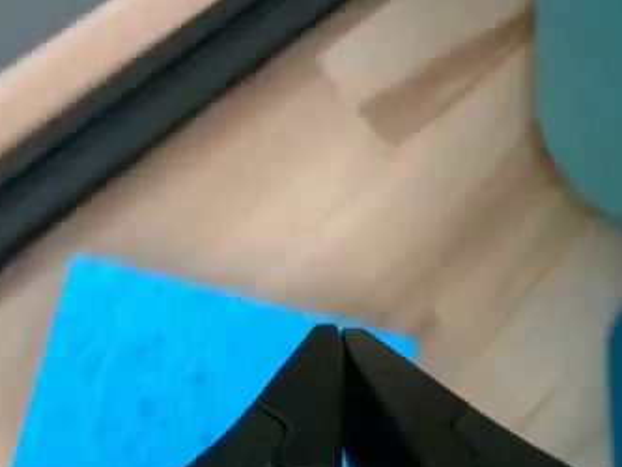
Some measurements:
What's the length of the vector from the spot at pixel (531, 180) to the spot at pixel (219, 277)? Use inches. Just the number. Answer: 4.3
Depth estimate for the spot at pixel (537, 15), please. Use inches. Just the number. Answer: 8.0
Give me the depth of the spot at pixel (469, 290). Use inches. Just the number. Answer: 7.7
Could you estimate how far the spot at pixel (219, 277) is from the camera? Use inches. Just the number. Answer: 7.0
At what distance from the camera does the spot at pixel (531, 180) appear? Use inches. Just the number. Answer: 8.2
